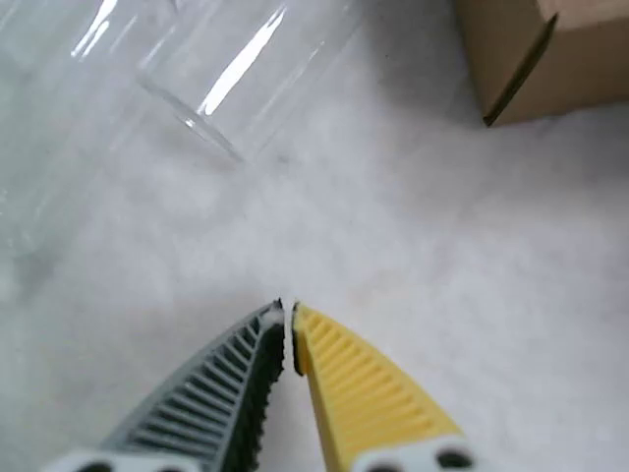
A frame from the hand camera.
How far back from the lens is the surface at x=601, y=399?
18 cm from the camera.

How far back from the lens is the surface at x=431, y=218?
19 cm from the camera.

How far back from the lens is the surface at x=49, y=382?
21 cm from the camera.

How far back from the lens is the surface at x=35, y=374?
21 cm from the camera.

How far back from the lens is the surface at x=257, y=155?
20 cm from the camera.

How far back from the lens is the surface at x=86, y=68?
22 cm from the camera.

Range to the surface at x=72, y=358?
About 21 cm.

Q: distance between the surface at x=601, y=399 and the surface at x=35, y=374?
My estimate is 25 cm.

